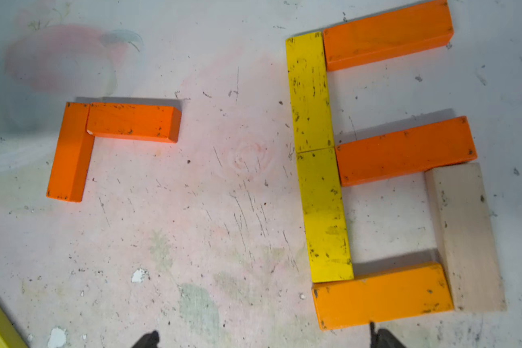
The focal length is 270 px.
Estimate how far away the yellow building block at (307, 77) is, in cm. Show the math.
Physical size ≈ 9.0 cm
Edge pixels: (303, 35), (315, 149)
Size in pixels = √((315 − 303)² + (149 − 35)²) = 115 px
Distance from the camera = focal length × physical size / size in pixels = 270 × 9.0 / 115 = 21.1 cm
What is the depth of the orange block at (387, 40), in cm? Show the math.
Physical size ≈ 3.2 cm
Edge pixels: (381, 14), (392, 57)
Size in pixels = √((392 − 381)² + (57 − 14)²) = 44 px
Distance from the camera = focal length × physical size / size in pixels = 270 × 3.2 / 44 = 19.6 cm
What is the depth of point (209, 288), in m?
0.23
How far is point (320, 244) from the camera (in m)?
0.20
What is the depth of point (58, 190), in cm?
25.9
